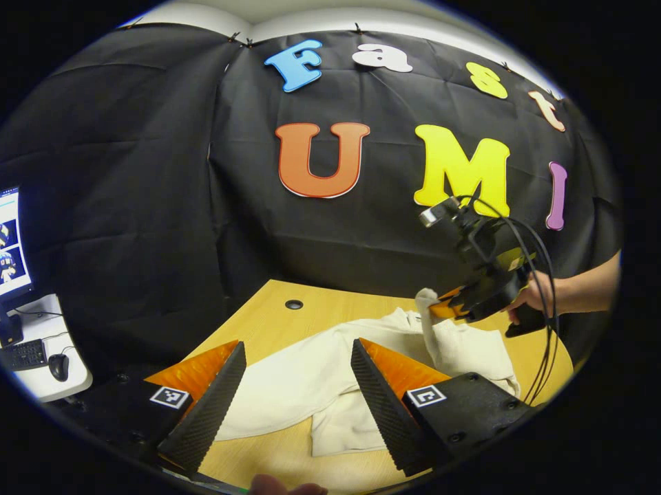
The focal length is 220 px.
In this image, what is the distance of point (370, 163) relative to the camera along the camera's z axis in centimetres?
59.9

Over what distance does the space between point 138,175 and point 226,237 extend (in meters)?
0.41

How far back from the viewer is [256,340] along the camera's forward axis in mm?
410

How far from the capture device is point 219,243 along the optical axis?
71.9cm

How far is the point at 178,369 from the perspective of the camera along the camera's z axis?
76mm

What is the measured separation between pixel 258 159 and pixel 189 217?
329mm

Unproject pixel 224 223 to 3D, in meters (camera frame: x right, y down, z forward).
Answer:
(-0.370, -0.100, 0.707)

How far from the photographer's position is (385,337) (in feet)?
1.44

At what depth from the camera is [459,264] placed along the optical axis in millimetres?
612

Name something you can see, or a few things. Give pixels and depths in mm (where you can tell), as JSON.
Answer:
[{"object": "garment", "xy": [304, 375], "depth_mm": 320}, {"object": "desk", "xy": [270, 306], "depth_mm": 554}, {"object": "monitor", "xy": [0, 242]}, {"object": "sleeve", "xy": [429, 323]}]

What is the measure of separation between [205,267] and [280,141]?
0.57 metres

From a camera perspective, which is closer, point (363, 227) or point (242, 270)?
point (363, 227)

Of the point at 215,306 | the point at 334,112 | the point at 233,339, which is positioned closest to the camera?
the point at 233,339

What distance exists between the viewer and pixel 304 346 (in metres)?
0.40

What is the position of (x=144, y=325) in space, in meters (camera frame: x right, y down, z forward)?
(-0.702, 0.345, 0.569)

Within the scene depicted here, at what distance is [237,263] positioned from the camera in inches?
29.33

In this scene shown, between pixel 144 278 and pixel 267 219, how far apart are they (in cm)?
49.9

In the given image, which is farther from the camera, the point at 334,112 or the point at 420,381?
the point at 334,112
